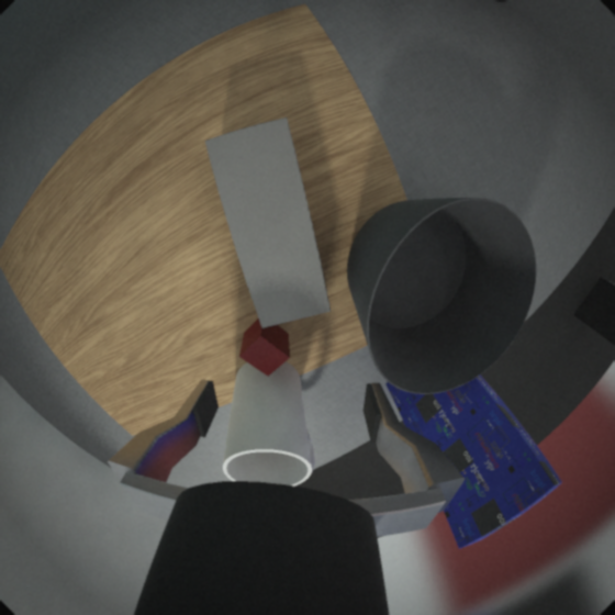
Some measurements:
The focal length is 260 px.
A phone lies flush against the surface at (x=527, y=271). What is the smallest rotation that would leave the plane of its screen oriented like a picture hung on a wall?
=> 6°
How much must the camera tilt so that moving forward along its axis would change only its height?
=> 27°
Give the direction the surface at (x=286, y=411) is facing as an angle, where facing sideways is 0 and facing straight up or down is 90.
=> 0°
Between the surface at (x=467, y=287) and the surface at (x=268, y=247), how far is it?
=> 20.4 cm
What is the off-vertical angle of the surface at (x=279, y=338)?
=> 0°
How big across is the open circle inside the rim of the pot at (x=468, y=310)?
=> 14.9 cm
